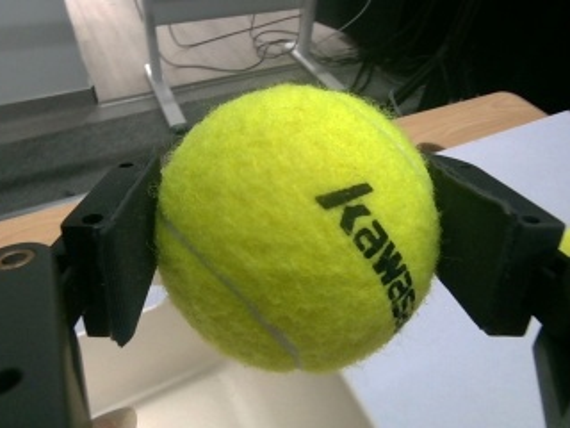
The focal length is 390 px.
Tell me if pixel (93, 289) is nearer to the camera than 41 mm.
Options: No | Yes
No

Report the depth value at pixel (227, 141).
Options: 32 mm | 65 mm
65 mm

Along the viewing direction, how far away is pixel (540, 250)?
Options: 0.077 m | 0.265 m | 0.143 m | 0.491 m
0.077 m

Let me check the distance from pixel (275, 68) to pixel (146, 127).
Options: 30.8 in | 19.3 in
30.8 in

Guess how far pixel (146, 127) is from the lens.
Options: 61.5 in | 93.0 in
61.5 in

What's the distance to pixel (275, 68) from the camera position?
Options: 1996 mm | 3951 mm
1996 mm

